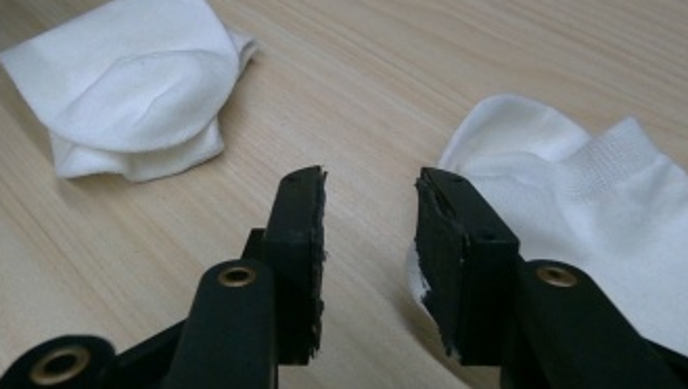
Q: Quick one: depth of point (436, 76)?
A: Depth: 19.6 cm.
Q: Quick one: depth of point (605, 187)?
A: Depth: 14.4 cm.
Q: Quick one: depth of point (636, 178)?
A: Depth: 14.6 cm.
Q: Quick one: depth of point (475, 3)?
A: Depth: 22.2 cm.
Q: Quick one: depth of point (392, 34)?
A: Depth: 20.9 cm.
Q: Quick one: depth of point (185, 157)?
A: Depth: 16.6 cm.
